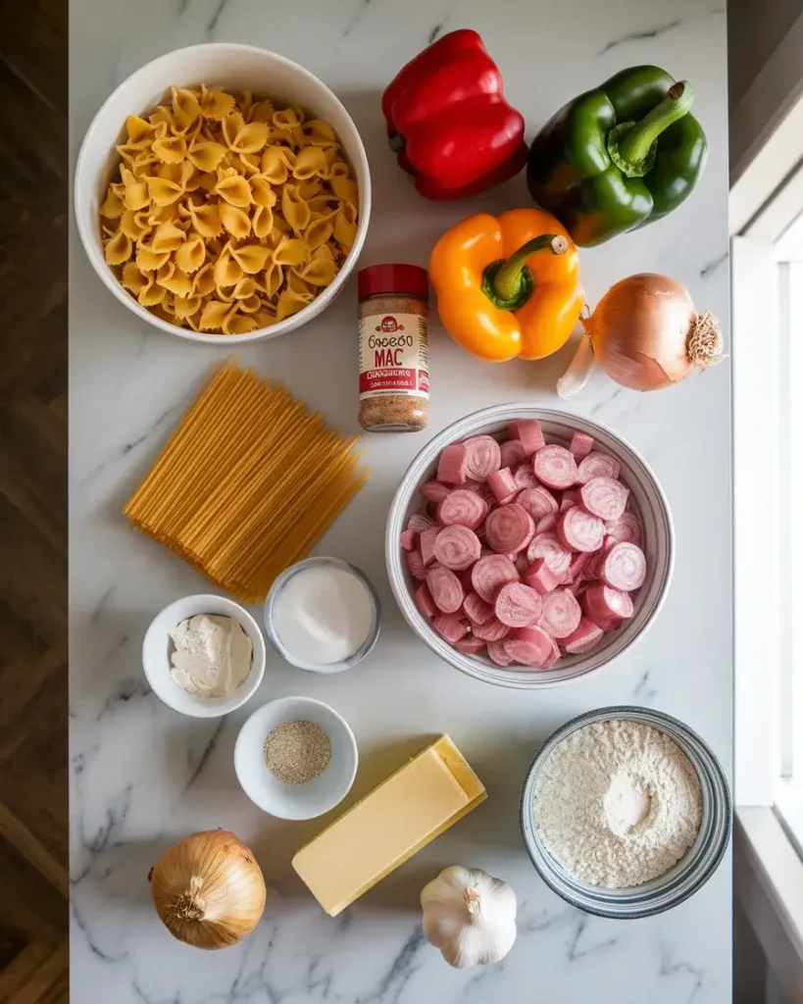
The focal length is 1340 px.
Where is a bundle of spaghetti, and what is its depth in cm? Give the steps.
Location: (246, 482)
Endpoints: (177, 554), (314, 412)
Span in pixels = √((314 - 177)² + (554 - 412)²) = 197 px
Physical span ≈ 12.9 cm
Depth = focal length × physical span / span in pixels = 1340 × 12.9 / 197 = 87.7 cm
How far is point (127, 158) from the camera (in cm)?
82.7
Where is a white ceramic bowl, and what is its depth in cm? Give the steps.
Location: (230, 78)
Endpoints: (75, 196), (345, 112)
Span in pixels = √((345 - 75)² + (196 - 112)²) = 283 px
Physical span ≈ 17.5 cm
Depth = focal length × physical span / span in pixels = 1340 × 17.5 / 283 = 82.9 cm
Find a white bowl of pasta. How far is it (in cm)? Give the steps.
Location: (222, 193)
Endpoints: (162, 57), (285, 331)
Span in pixels = √((285 - 162)² + (331 - 57)²) = 300 px
Physical span ≈ 18.8 cm
Depth = focal length × physical span / span in pixels = 1340 × 18.8 / 300 = 84.0 cm
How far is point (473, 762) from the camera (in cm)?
87.5
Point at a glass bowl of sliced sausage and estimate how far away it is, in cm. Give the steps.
Location: (528, 545)
Endpoints: (387, 524), (671, 568)
Span in pixels = √((671 - 387)² + (568 - 524)²) = 287 px
Physical span ≈ 17.6 cm
Depth = focal length × physical span / span in pixels = 1340 × 17.6 / 287 = 82.2 cm
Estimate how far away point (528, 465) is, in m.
0.835
